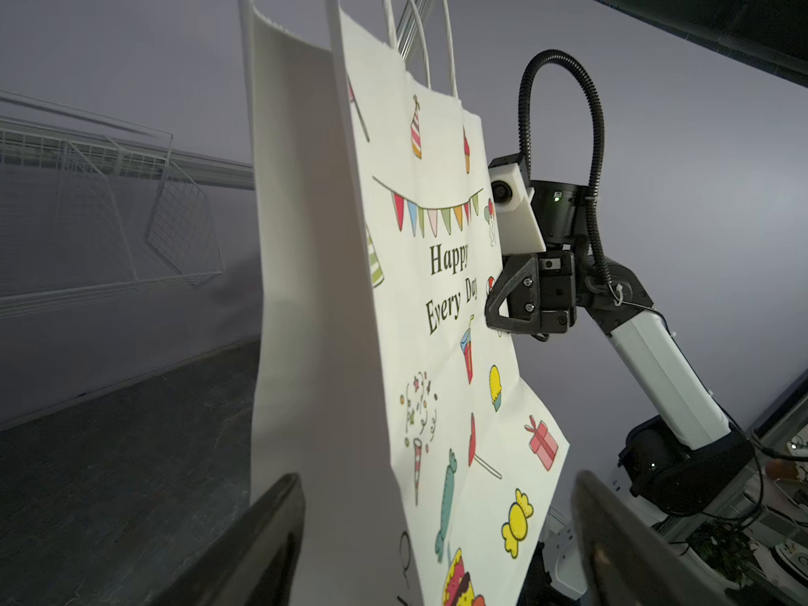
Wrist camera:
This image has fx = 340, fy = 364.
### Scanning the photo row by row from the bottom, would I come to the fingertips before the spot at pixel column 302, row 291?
yes

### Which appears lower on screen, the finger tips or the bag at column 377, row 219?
the finger tips

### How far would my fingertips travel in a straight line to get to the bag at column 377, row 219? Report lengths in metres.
0.08 m

